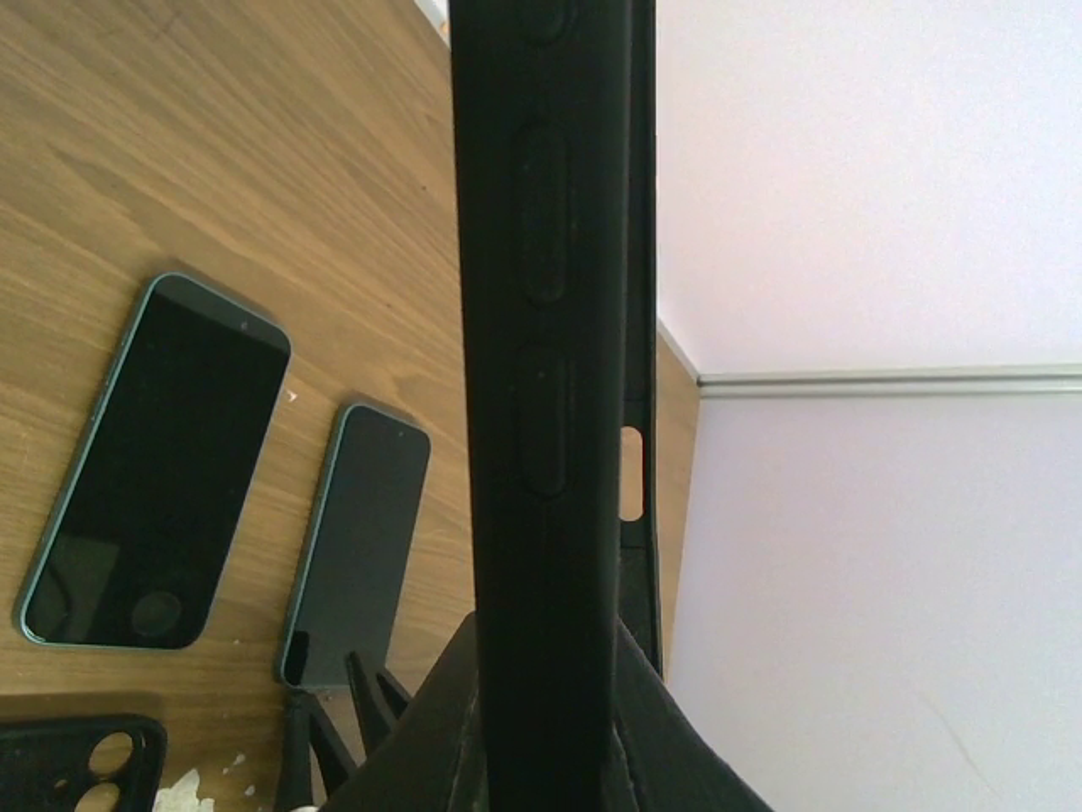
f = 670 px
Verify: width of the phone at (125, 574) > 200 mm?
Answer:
No
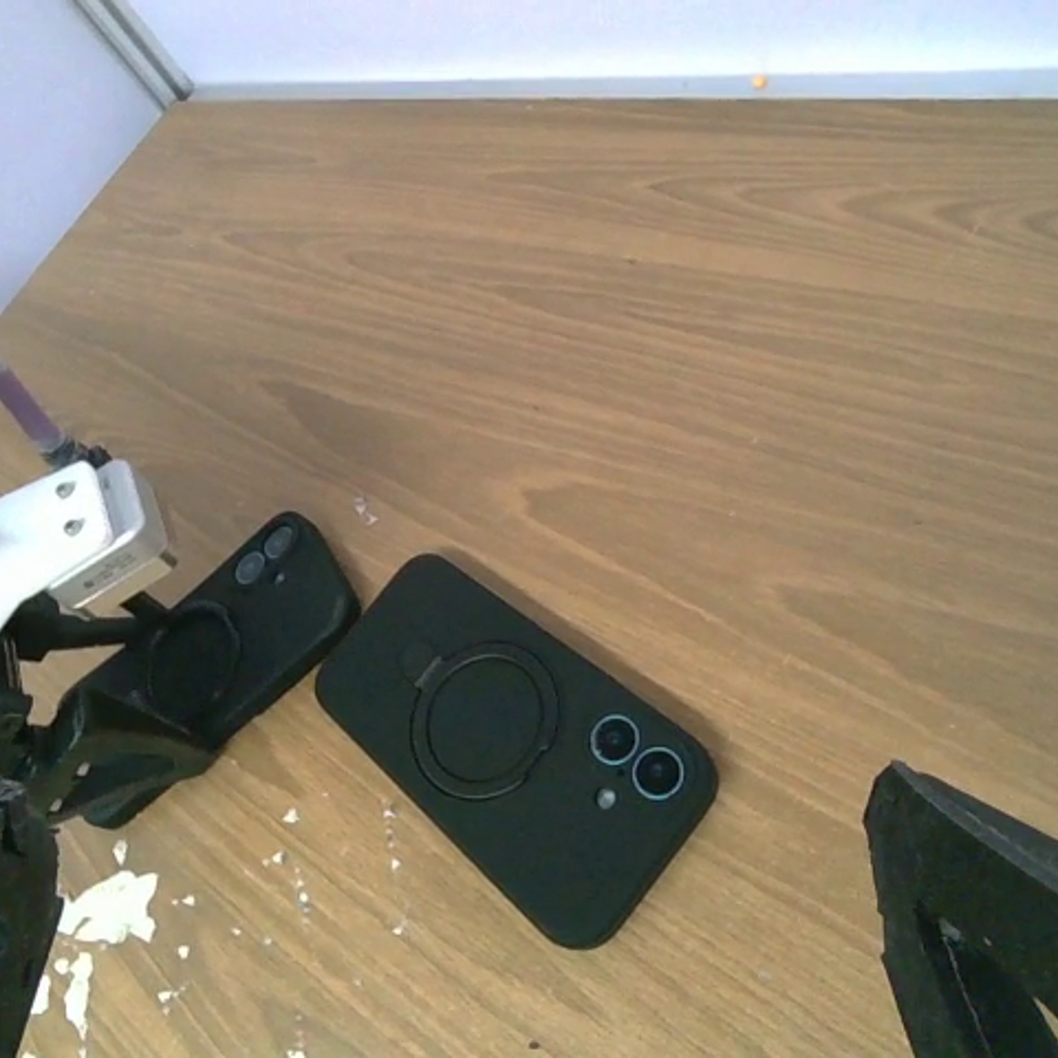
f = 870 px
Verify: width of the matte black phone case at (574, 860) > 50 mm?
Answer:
Yes
